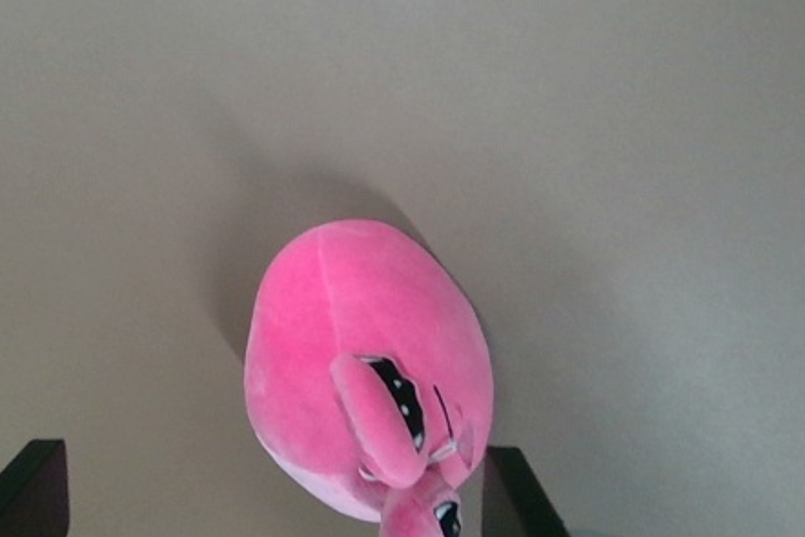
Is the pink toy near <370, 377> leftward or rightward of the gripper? right
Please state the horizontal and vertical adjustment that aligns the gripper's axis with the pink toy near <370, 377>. right by 3.3 centimeters; down by 2.1 centimeters
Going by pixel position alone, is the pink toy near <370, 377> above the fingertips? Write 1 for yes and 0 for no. 1
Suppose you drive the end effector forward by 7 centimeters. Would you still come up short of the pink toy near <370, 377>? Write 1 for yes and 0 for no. 1
